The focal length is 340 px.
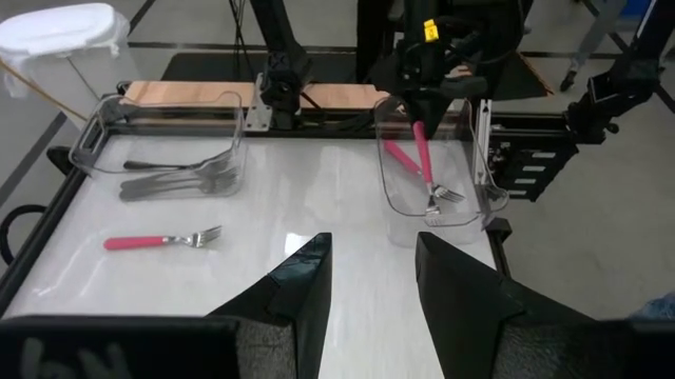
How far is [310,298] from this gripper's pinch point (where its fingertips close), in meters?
0.042

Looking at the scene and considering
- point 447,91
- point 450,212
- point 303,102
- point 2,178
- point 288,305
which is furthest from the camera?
point 2,178

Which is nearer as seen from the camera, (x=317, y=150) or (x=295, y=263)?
(x=295, y=263)

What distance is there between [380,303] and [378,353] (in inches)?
2.63

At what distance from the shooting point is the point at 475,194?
605mm

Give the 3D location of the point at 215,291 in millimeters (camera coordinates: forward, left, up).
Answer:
(501, 183, -145)

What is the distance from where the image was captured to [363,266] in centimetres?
52.5

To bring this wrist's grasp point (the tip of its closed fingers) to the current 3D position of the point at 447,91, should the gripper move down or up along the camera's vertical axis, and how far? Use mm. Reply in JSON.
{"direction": "up", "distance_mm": 149}

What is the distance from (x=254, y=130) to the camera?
68.4 centimetres

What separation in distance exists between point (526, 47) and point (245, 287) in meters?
2.854

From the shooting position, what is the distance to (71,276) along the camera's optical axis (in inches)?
20.16

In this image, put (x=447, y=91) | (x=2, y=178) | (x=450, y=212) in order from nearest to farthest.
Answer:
1. (x=447, y=91)
2. (x=450, y=212)
3. (x=2, y=178)

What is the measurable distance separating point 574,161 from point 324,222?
181.3 centimetres

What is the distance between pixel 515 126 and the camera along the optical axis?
71.8cm

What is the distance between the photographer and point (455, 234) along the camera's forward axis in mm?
538

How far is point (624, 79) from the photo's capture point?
0.580m

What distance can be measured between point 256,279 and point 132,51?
2614 millimetres

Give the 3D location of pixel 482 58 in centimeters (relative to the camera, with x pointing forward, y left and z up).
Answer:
(54.3, -22.7, 21.5)

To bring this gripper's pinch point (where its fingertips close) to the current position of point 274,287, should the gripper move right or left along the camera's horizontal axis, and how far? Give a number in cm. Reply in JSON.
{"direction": "left", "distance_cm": 2.4}

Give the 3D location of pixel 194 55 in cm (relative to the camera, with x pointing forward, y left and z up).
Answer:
(233.8, 100.3, 94.9)

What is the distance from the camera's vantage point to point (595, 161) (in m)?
1.823

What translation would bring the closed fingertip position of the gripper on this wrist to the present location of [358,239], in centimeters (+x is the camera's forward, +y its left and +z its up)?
(44.4, -1.9, -5.6)

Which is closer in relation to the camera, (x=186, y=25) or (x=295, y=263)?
(x=295, y=263)

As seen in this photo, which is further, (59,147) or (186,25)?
(186,25)

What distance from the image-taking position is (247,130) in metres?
0.685

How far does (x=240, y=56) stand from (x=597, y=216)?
90.17 inches

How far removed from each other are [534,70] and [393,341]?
8.244 feet
